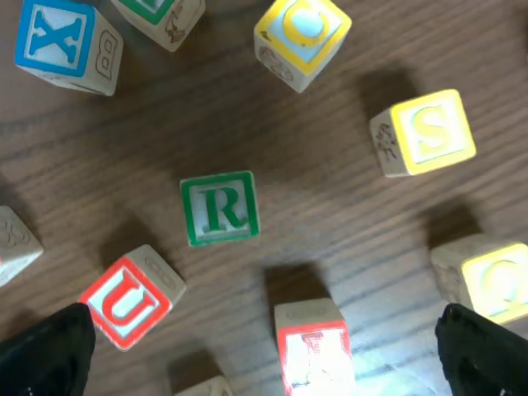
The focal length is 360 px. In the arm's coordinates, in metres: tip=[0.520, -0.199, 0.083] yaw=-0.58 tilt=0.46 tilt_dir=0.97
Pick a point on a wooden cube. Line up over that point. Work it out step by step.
Wooden cube: pixel (69, 42)
Where the gripper would land: (257, 267)
Gap right in the picture ≈ -0.078 m
Gap up in the picture ≈ 0.097 m
Picture right, in the arm's axes = (cos(yaw), sin(yaw)) = (cos(-0.58), sin(-0.58)) = (0.836, -0.548)
Picture up, in the arm's axes = (-sin(yaw), cos(yaw)) = (0.548, 0.836)
Move = gap right · picture right + gap up · picture up = -0.078 · (0.836, -0.548) + 0.097 · (0.548, 0.836) = (-0.012, 0.124) m
Goal = tip + move = (0.520, -0.199) + (-0.012, 0.124) = (0.508, -0.075) m
Length of the move = √((-0.012)² + 0.124²) = 0.125 m
Lined up to begin with (within 0.02 m)? 0.125 ≥ 0.02, so no
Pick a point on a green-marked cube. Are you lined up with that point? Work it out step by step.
Green-marked cube: pixel (221, 213)
Where the gripper would land: (257, 267)
Gap right in the picture ≈ -0.015 m
Gap up in the picture ≈ 0.027 m
Picture right, in the arm's axes = (cos(yaw), sin(yaw)) = (cos(-0.58), sin(-0.58)) = (0.836, -0.548)
Picture up, in the arm's axes = (-sin(yaw), cos(yaw)) = (0.548, 0.836)
Move = gap right · picture right + gap up · picture up = -0.015 · (0.836, -0.548) + 0.027 · (0.548, 0.836) = (0.002, 0.031) m
Goal = tip + move = (0.520, -0.199) + (0.002, 0.031) = (0.522, -0.168) m
Length of the move = √(0.002² + 0.031²) = 0.031 m
Lined up (within 0.02 m)? 0.031 ≥ 0.02, so no
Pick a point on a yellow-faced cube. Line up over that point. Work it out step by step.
Yellow-faced cube: pixel (419, 130)
Where the gripper would land: (257, 267)
Gap right in the picture ≈ 0.066 m
Gap up in the picture ≈ 0.062 m
Picture right, in the arm's axes = (cos(yaw), sin(yaw)) = (cos(-0.58), sin(-0.58)) = (0.836, -0.548)
Picture up, in the arm's axes = (-sin(yaw), cos(yaw)) = (0.548, 0.836)
Move = gap right · picture right + gap up · picture up = 0.066 · (0.836, -0.548) + 0.062 · (0.548, 0.836) = (0.089, 0.016) m
Goal = tip + move = (0.520, -0.199) + (0.089, 0.016) = (0.609, -0.183) m
Length of the move = √(0.089² + 0.016²) = 0.090 m
Lined up to begin with (within 0.02 m)? 0.090 ≥ 0.02, so no
